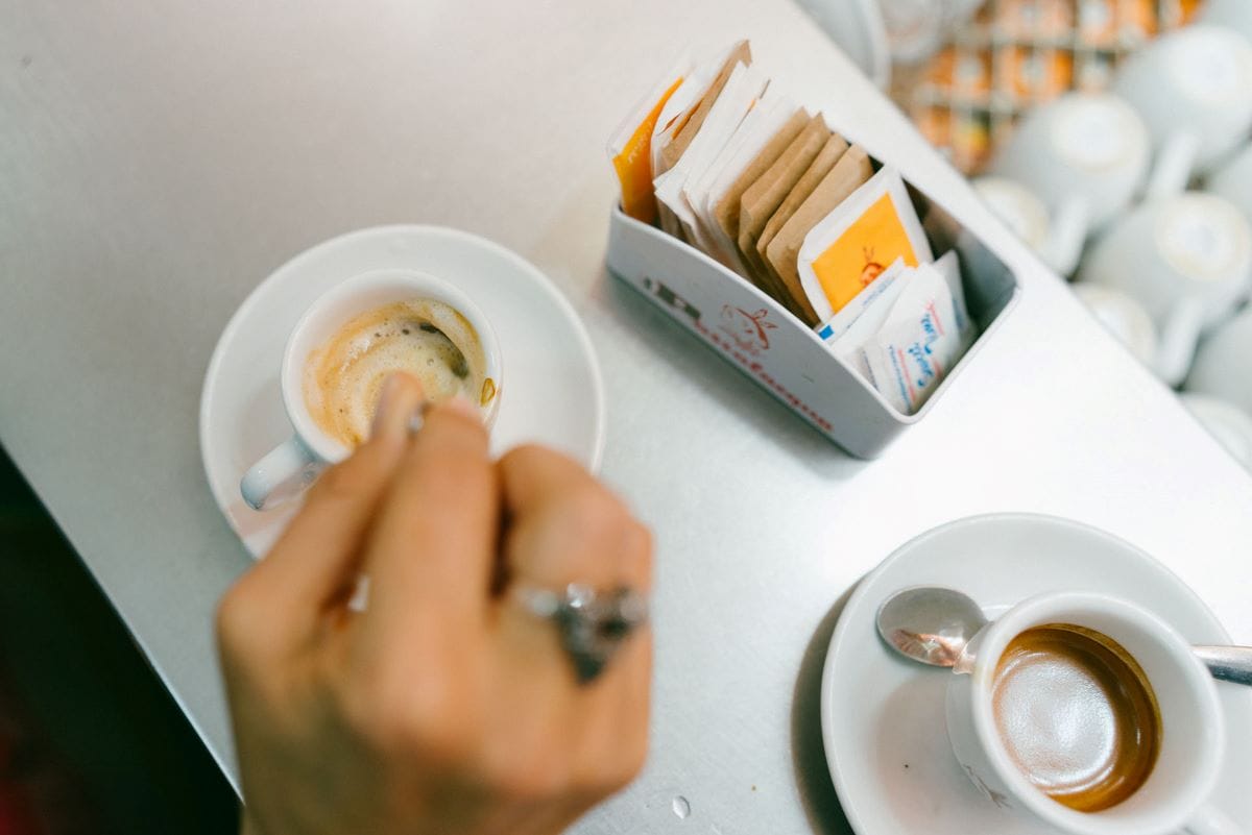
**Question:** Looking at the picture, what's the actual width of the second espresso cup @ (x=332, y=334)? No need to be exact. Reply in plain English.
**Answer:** Measured across, the second espresso cup @ (x=332, y=334) comes to 2 in.

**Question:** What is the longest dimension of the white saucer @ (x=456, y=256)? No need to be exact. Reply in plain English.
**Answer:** The length of the white saucer @ (x=456, y=256) is about 5 in.

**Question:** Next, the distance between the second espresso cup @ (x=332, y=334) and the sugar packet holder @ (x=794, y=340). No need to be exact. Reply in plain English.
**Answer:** Straight-line distance, the second espresso cup @ (x=332, y=334) to the sugar packet holder @ (x=794, y=340): 5 in.

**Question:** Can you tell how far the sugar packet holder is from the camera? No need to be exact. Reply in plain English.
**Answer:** The sugar packet holder appears at a camera distance of 13 in.

